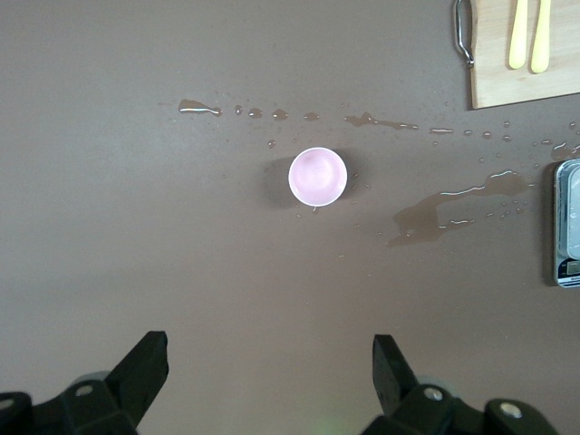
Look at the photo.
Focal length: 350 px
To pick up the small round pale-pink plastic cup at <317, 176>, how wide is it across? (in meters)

0.084 meters

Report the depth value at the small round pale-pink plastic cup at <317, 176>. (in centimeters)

52.7 centimeters

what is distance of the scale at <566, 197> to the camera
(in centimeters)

51.2 centimeters

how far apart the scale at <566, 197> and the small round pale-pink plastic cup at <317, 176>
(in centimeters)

36.8 centimeters

